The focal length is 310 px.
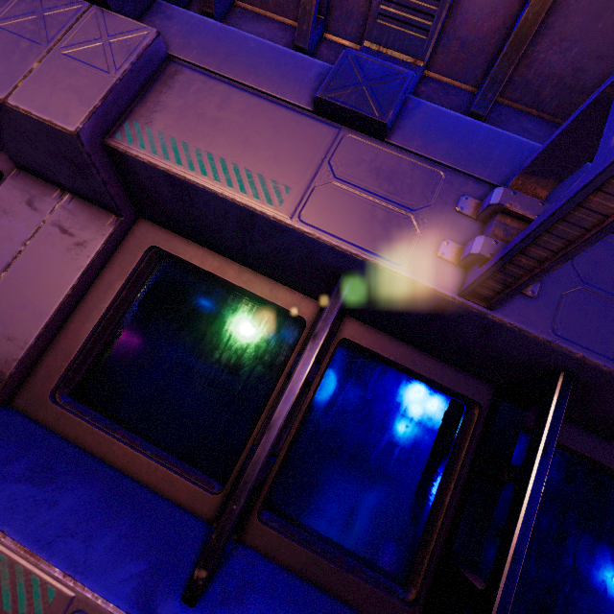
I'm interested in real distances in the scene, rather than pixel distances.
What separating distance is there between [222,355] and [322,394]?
2.37 feet

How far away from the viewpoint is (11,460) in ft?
4.93

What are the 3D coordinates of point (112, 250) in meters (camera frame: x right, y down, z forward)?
(-1.29, -0.37, 2.04)

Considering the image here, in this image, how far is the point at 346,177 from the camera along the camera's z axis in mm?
1583

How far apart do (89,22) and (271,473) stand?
2670mm

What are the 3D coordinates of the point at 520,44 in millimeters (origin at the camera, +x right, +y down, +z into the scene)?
(1071, -1317, 1541)

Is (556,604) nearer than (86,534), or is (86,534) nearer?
(86,534)

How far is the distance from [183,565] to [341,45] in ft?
9.99

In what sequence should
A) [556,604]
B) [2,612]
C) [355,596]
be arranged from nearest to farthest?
[2,612] < [355,596] < [556,604]

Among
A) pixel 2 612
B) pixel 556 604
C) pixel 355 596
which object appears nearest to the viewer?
pixel 2 612

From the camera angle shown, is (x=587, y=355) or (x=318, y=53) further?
(x=318, y=53)

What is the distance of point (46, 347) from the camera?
6.21 feet

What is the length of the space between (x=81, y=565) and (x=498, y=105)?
10.3ft

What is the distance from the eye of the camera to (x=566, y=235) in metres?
0.99

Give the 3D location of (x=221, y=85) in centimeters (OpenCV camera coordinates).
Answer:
(-48, -125, 173)

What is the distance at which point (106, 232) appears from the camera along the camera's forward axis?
1.96 m

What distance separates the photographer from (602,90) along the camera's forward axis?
99 cm

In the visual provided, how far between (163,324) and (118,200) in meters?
0.83

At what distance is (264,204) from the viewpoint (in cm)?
154

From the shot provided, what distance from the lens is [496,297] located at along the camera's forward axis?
135cm

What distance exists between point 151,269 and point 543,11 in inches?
102

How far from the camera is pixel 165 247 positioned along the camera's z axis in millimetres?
2066

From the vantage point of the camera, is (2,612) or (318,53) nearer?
(2,612)
